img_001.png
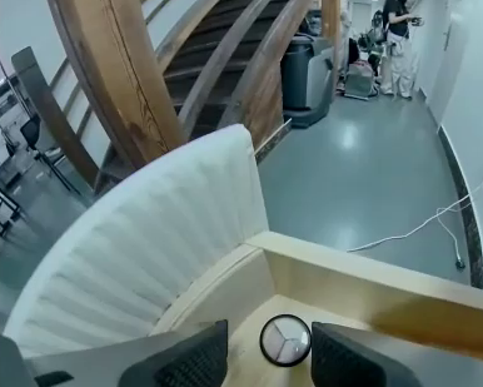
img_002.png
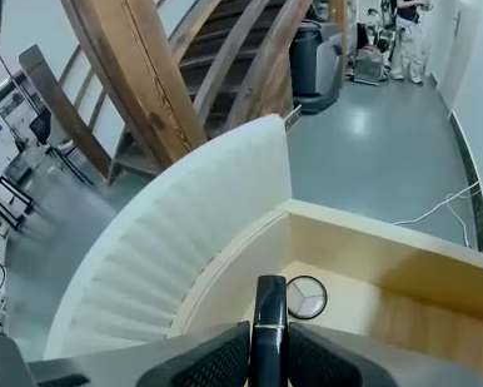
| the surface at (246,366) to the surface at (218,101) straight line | 117.6cm |
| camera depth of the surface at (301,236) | 18.8cm |
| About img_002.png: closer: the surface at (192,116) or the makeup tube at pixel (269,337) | the makeup tube at pixel (269,337) |
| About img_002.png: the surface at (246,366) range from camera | 8.7cm |
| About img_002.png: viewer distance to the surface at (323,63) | 132.7cm |
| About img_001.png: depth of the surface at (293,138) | 147.4cm |
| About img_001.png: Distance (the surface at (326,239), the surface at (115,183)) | 162.4cm |
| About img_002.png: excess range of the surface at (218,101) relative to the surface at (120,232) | 98.2cm |
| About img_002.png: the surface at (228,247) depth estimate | 15.3cm |
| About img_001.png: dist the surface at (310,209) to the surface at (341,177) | 33.9cm |
